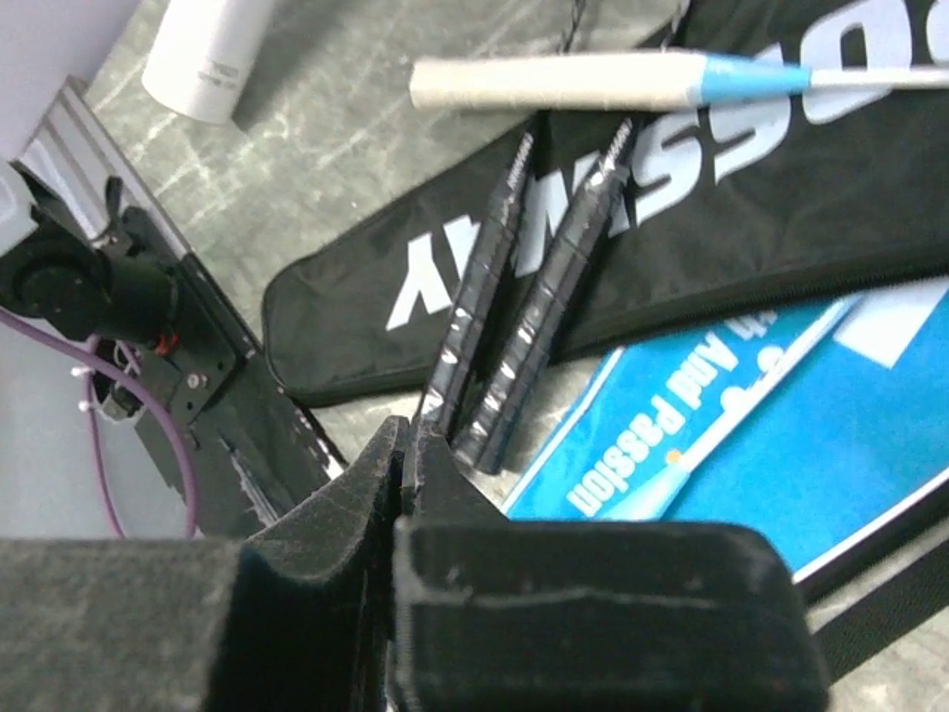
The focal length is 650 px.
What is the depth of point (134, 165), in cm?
56.2
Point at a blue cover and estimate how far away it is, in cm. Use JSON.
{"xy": [927, 378], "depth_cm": 25.7}
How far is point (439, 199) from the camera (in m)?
0.392
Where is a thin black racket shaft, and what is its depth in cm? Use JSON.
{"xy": [481, 441], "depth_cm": 33.7}
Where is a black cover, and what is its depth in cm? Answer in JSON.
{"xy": [831, 193], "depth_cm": 27.4}
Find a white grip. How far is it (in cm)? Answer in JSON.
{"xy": [617, 80], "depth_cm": 31.3}
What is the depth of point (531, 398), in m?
0.352
